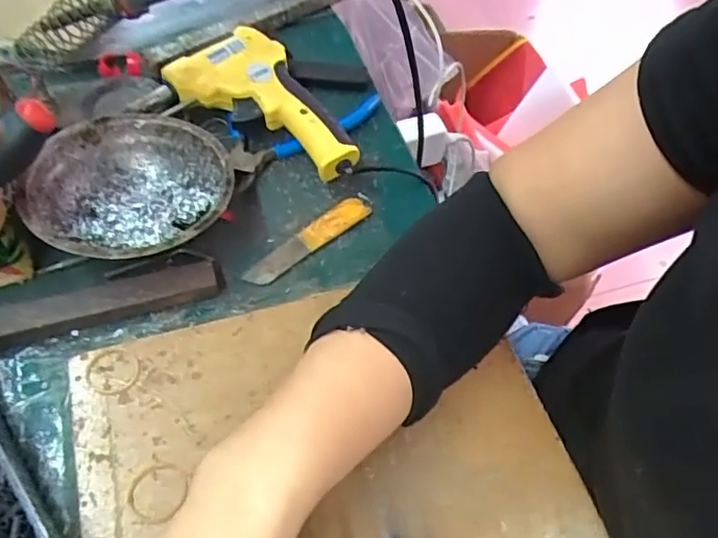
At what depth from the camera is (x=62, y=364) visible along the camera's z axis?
34.5 cm

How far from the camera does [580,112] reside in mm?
299

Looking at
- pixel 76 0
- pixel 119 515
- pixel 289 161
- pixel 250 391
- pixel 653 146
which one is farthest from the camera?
pixel 289 161

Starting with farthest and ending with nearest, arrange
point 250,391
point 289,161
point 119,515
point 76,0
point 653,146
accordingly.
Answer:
point 289,161, point 76,0, point 250,391, point 119,515, point 653,146

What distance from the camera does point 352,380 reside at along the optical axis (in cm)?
26.3

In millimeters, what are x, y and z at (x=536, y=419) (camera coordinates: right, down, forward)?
(105, 89, 346)

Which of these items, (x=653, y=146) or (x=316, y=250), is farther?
(x=316, y=250)

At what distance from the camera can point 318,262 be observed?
398 mm

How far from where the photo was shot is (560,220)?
301 millimetres

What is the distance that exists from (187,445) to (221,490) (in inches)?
3.73

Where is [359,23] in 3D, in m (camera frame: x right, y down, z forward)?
(0.001, -0.286, 0.682)

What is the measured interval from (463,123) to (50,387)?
788 millimetres

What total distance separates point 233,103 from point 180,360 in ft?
0.671

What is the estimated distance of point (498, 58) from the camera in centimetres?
110.4

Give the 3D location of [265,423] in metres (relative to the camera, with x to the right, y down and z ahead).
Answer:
(-0.040, 0.067, 0.253)

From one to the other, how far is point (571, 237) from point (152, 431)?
24.9cm

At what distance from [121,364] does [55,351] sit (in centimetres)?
4.3

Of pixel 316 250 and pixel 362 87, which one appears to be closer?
pixel 316 250

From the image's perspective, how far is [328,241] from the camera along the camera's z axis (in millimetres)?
405

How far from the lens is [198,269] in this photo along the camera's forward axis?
37.2 cm

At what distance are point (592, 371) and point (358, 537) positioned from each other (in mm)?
199

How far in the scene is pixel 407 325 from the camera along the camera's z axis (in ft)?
0.911

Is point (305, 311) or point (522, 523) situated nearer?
point (522, 523)
